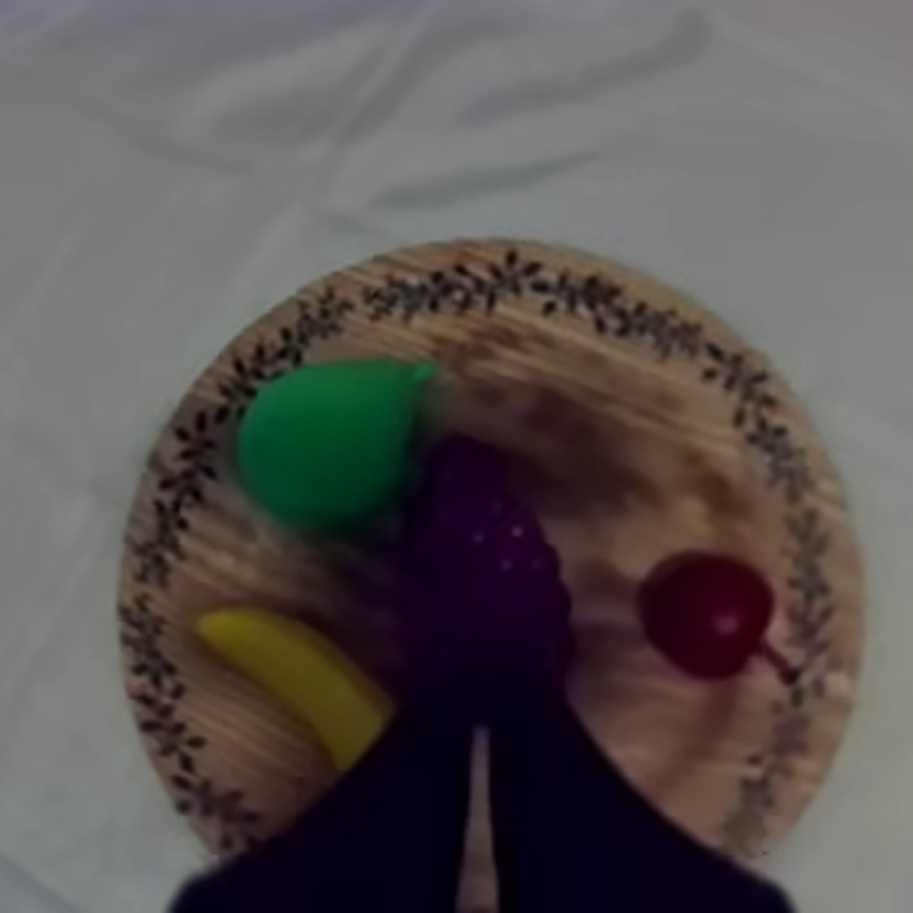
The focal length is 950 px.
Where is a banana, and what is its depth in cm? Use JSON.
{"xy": [297, 683], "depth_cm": 33.5}
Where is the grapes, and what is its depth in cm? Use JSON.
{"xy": [489, 564], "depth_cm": 33.1}
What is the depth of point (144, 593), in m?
0.37
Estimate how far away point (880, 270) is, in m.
0.41
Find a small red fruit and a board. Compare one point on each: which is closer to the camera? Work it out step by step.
Small red fruit: at (707, 608), depth ≈ 33.5 cm
Board: at (647, 401), depth ≈ 38.9 cm
Depths: 33.5 < 38.9
Answer: small red fruit
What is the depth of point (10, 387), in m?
0.40
